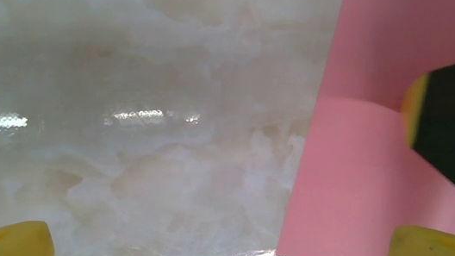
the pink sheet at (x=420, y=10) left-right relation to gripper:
Right
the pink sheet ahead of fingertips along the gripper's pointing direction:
15 cm
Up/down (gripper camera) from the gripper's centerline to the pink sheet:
Up
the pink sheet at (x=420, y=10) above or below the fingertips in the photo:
Above
